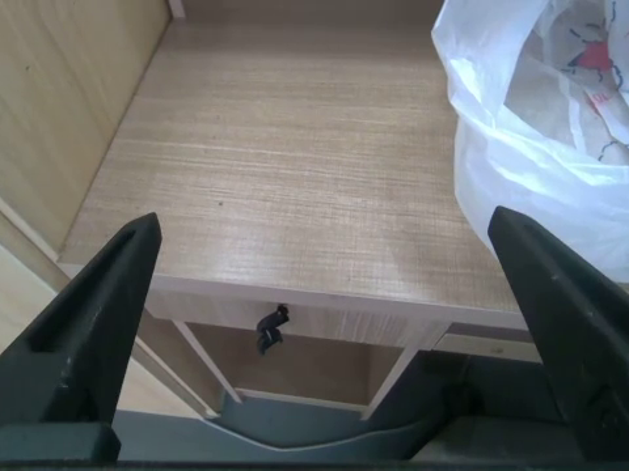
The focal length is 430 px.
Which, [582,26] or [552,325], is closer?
[552,325]

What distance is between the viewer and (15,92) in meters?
0.252

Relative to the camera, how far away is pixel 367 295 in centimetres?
30.3

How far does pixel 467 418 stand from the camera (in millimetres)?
895

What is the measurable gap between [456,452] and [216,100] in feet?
2.700

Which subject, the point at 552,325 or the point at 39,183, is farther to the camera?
the point at 39,183

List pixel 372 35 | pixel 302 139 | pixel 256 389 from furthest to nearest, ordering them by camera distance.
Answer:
pixel 256 389
pixel 372 35
pixel 302 139

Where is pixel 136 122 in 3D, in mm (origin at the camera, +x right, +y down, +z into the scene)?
(-163, -104, 380)

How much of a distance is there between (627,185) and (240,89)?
312 mm

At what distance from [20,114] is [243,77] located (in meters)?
0.209

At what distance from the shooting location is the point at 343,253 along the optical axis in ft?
1.041

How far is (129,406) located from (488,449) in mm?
706

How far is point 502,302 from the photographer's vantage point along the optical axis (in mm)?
304

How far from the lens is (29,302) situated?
1.133 feet

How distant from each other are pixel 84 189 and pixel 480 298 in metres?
0.314

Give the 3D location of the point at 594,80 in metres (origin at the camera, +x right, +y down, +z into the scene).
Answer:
(0.257, -0.143, 0.413)

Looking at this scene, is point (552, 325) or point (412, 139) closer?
point (552, 325)

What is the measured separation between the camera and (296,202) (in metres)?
0.339

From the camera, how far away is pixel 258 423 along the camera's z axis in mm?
875

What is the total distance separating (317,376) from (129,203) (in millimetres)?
588

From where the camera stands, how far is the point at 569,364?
0.305 feet

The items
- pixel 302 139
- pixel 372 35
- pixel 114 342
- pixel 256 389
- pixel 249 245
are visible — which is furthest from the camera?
pixel 256 389

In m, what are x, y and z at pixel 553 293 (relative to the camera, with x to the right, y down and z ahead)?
(0.053, 0.013, 0.099)
